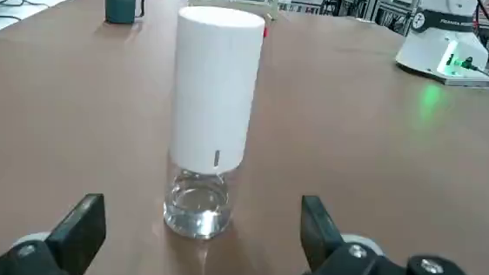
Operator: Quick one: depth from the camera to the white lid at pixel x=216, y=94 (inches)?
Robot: 9.2 inches.
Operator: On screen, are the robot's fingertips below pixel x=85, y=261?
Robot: No.
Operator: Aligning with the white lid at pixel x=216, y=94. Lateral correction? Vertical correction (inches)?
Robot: 0.1 inches to the right; 1.5 inches up.
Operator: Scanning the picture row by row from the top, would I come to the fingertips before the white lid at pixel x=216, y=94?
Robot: No.
